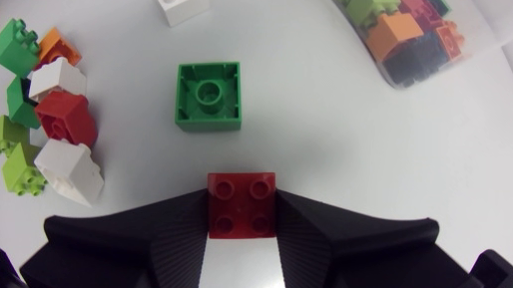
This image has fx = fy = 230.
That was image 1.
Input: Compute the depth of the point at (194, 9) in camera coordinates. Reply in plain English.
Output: 131 mm from the camera.
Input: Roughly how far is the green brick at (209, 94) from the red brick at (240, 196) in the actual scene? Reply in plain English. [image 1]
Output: approx 55 mm
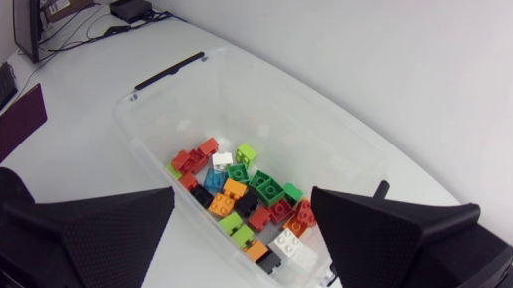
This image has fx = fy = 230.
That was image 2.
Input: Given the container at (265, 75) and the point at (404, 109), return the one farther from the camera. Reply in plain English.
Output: The point at (404, 109) is the farther one.
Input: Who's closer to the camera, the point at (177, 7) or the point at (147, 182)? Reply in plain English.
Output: The point at (147, 182) sits closer.
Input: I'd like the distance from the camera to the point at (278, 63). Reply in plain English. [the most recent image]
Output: I'd estimate 584 mm.
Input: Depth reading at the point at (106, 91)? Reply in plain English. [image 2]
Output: Maybe 476 mm.
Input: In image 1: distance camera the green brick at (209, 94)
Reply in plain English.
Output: Roughly 115 mm from the viewpoint.
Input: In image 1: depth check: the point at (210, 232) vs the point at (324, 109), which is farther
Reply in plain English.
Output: Probably the point at (324, 109).
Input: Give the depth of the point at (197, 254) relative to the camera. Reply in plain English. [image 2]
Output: Close to 302 mm.
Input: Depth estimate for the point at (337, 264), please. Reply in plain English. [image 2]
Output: The depth is 77 mm.
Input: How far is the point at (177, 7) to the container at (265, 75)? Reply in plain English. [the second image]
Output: Straight line: 678 mm.
